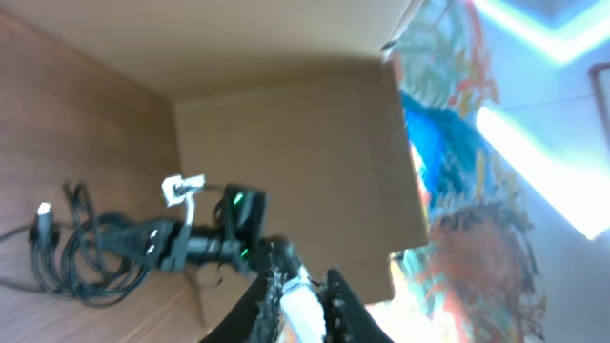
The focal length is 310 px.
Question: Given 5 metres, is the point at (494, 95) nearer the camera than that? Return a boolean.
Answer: true

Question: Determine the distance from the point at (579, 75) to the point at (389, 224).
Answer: approx. 2.61 metres

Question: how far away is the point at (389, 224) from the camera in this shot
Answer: approx. 1.03 metres

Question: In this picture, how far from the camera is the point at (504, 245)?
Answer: approx. 2.46 metres

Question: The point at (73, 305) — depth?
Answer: approx. 0.54 metres

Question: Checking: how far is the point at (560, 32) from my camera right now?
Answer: approx. 2.53 metres

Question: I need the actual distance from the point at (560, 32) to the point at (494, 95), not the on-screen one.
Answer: approx. 0.76 metres

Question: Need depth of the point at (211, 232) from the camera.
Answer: approx. 0.46 metres

